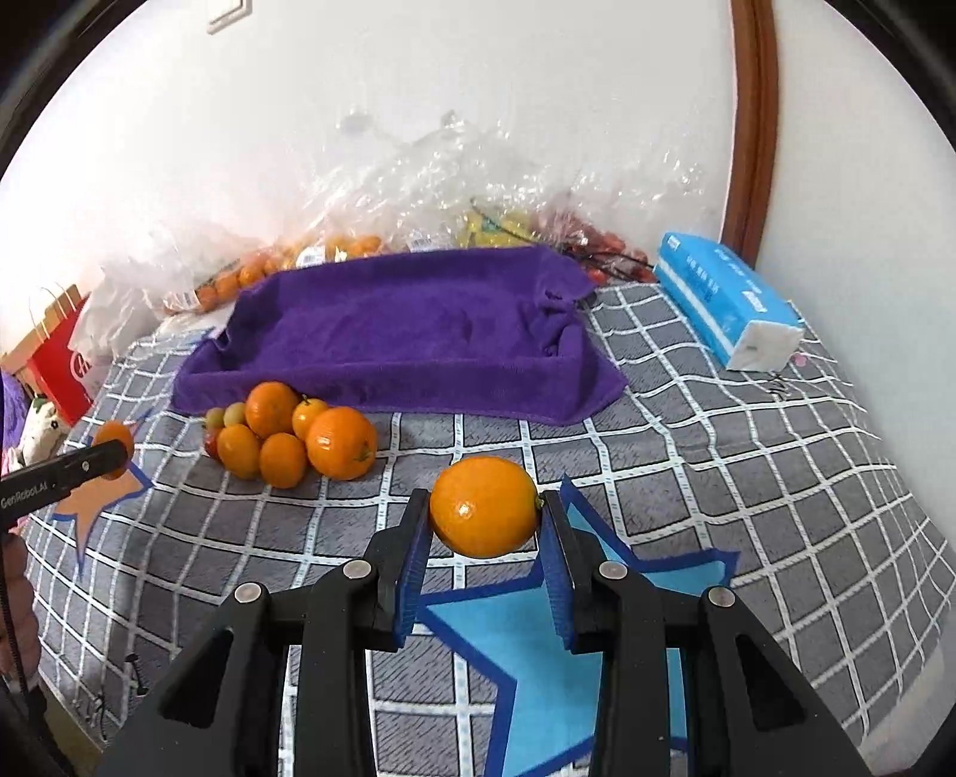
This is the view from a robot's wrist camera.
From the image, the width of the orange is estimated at 32 mm.
